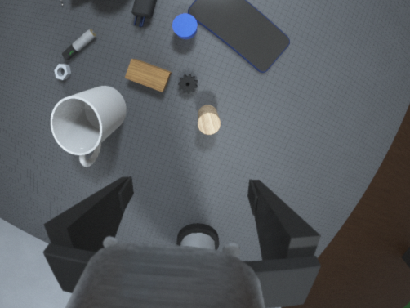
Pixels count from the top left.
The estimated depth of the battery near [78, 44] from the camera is 0.324 m.
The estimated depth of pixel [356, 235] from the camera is 1.595 m.
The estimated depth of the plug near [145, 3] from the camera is 0.294 m.
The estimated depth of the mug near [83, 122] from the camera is 0.371 m.
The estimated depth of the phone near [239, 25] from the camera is 0.332 m.
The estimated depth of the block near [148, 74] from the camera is 0.342 m.
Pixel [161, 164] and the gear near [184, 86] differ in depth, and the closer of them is the gear near [184, 86].
